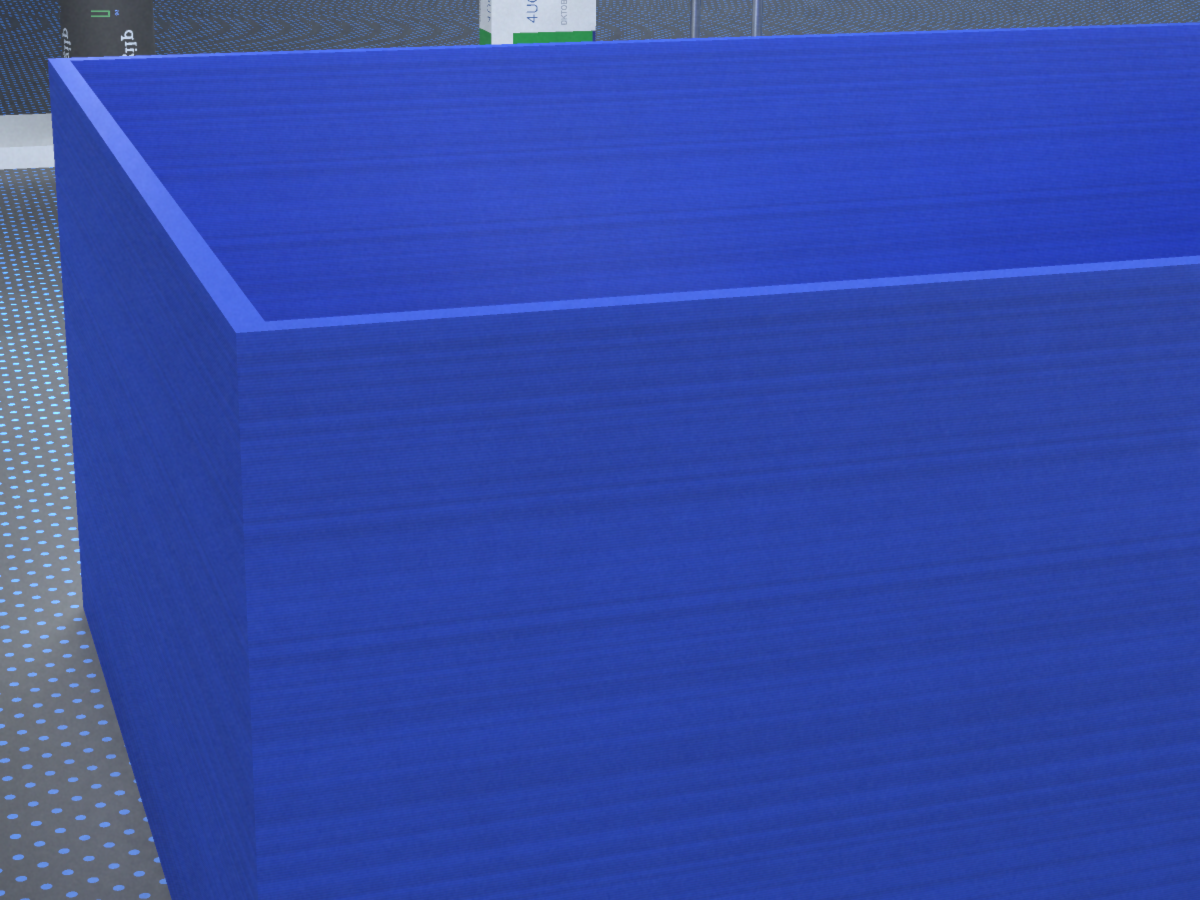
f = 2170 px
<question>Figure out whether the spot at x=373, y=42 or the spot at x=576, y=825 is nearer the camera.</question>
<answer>the spot at x=576, y=825</answer>
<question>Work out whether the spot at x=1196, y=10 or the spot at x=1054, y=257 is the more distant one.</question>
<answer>the spot at x=1196, y=10</answer>
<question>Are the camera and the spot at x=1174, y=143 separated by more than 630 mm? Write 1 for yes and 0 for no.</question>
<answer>1</answer>
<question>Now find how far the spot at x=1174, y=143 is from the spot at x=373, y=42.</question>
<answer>about 1600 mm</answer>
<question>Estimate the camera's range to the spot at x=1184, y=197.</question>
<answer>about 976 mm</answer>
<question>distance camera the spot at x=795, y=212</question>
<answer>about 915 mm</answer>
